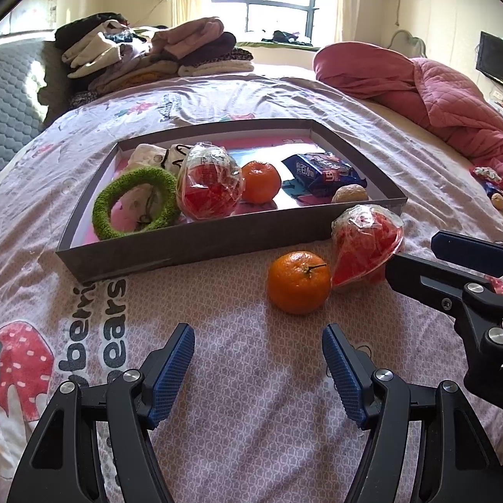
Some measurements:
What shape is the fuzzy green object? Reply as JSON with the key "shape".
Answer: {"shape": "ring"}
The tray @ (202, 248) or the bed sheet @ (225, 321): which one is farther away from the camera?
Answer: The tray.
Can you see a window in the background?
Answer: Yes, there is a window at the back of the room.
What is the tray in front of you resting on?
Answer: A patterned bed sheet
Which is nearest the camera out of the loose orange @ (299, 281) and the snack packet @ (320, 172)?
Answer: Should be the loose orange.
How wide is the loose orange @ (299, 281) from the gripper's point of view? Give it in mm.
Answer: The loose orange @ (299, 281): about 38 mm.
